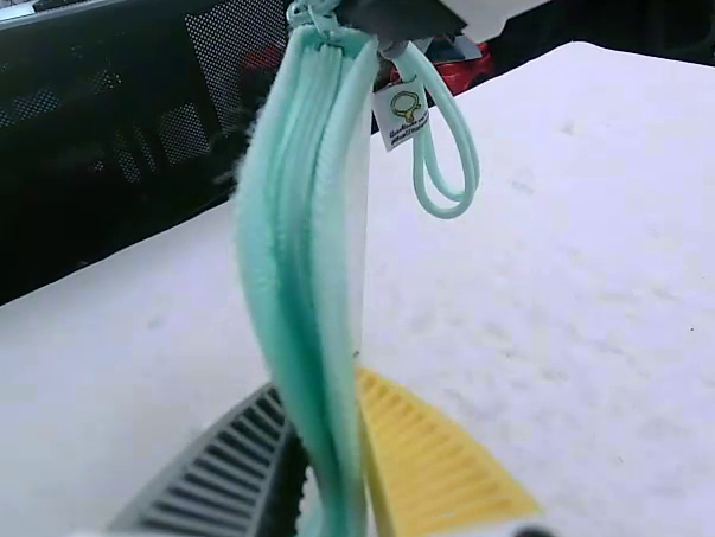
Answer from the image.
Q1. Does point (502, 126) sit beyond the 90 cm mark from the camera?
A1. No.

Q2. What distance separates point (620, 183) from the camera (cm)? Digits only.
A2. 43.0

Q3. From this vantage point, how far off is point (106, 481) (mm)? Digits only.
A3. 291

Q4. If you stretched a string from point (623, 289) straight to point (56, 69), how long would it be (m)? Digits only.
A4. 0.504

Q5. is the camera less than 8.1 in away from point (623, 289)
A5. No.

